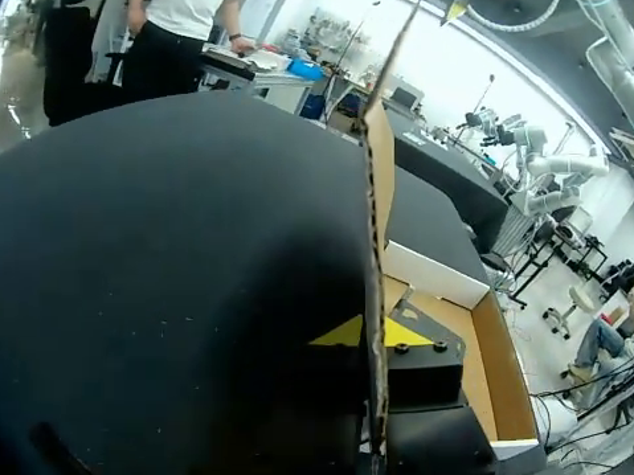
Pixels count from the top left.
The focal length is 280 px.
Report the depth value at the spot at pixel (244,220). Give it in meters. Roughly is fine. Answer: ~0.28m
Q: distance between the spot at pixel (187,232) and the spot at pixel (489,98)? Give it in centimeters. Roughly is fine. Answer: ~482cm
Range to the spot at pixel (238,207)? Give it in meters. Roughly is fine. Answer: ~0.30m
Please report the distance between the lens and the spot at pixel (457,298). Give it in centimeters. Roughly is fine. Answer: ~30cm
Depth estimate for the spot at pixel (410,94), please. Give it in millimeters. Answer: ~3711mm
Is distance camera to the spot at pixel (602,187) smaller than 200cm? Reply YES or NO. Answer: NO
